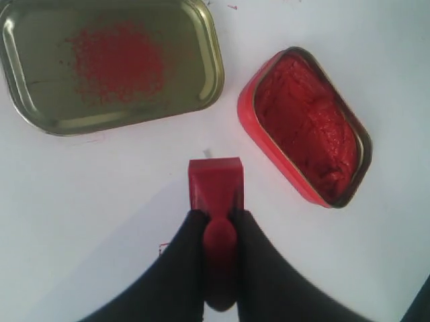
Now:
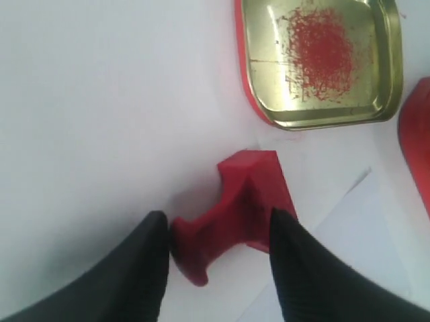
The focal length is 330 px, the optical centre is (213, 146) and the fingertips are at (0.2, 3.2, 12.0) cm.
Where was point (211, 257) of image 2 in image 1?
out of view
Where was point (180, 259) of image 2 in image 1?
out of view
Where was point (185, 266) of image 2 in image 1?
out of view
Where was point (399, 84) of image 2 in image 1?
[221, 73]
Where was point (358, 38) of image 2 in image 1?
[168, 39]
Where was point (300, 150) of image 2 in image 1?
[105, 149]
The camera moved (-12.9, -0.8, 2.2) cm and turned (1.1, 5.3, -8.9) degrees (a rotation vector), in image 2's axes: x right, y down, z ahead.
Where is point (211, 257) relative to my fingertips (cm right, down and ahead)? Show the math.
In image 1: out of view, so can't triangulate
Depth by eye ≈ 12.3 cm
Right of the camera = (x - centre x) × depth / focal length = (211 - 213) × 12.3 / 330 = -0.1 cm
Down from the camera = (y - centre y) × depth / focal length = (257 - 146) × 12.3 / 330 = 4.1 cm
From the fingertips = (right, down, depth) - fingertips = (-0.1, 4.1, 12.3) - (0.2, 3.2, 12.0) = (-0.3, 0.9, 0.3) cm
Is that point where the fingertips would close? maybe
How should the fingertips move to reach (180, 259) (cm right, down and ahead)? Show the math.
In image 1: out of view, so can't triangulate
Depth by eye ≈ 12.3 cm
Right of the camera = (x - centre x) × depth / focal length = (180 - 213) × 12.3 / 330 = -1.2 cm
Down from the camera = (y - centre y) × depth / focal length = (259 - 146) × 12.3 / 330 = 4.2 cm
From the fingertips = (right, down, depth) - fingertips = (-1.2, 4.2, 12.3) - (0.2, 3.2, 12.0) = (-1.4, 1.0, 0.3) cm
Is that point where the fingertips would close? maybe
